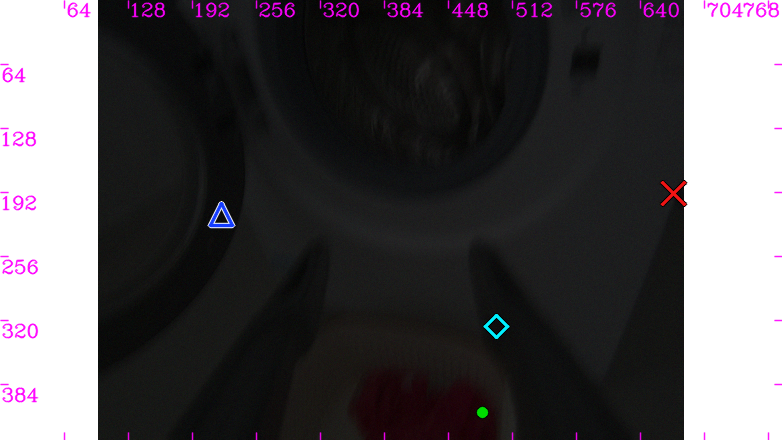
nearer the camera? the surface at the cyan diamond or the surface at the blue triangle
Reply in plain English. Checking the surface at the cyan diamond against the surface at the blue triangle, the one with less depth is the surface at the cyan diamond.
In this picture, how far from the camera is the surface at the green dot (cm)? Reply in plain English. The range from the camera to the surface at the green dot is 47.4 cm.
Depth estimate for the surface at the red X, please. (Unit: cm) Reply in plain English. The surface at the red X appears at a camera distance of 33.7 cm.
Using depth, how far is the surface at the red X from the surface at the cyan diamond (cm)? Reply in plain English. The distance of the surface at the red X from the surface at the cyan diamond is about 35.2 cm.
